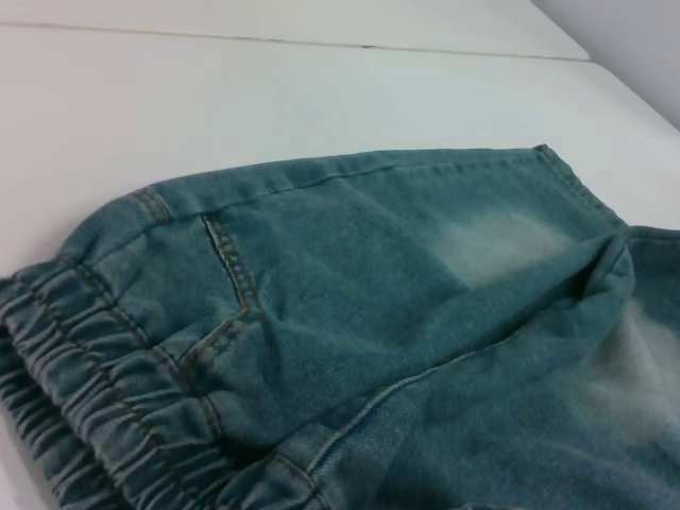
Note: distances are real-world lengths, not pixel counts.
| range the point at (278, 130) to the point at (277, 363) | 199 mm |
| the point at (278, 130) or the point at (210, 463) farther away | the point at (278, 130) |
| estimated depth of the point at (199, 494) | 222 mm |
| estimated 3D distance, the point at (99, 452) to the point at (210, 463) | 38 mm |
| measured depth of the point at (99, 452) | 218 mm |
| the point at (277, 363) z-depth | 264 mm |
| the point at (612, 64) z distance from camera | 922 mm |
